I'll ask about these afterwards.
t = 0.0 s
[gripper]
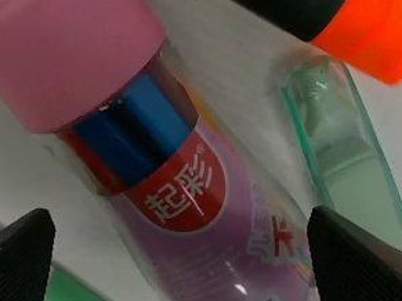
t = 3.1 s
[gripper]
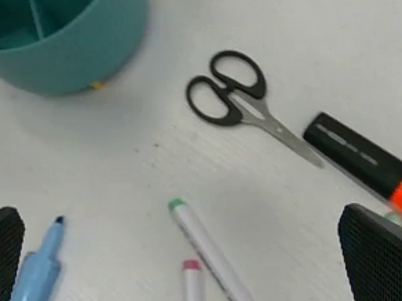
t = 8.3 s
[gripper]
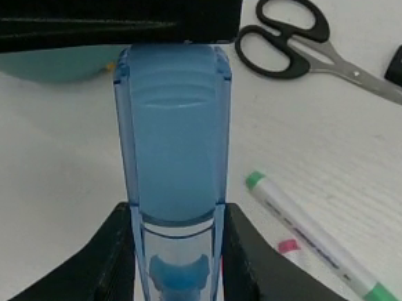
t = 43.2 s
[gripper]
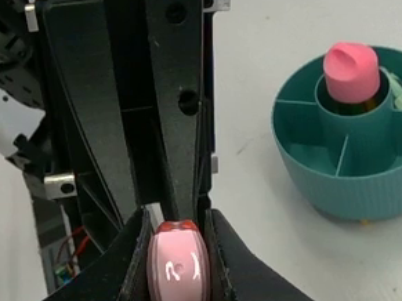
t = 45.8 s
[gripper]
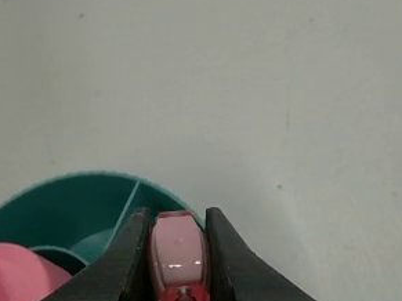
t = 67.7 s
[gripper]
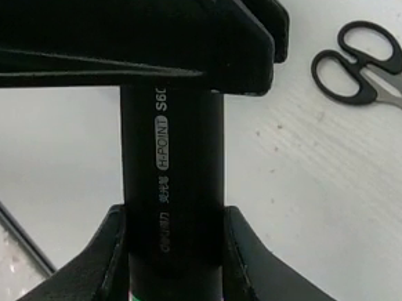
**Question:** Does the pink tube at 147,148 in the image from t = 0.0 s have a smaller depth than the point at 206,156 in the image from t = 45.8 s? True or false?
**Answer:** True.

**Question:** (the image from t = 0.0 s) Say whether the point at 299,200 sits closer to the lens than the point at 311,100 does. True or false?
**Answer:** False.

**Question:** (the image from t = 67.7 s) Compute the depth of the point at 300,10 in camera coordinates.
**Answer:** Roughly 40.2cm.

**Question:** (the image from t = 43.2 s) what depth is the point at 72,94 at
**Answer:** Roughly 18.8cm.

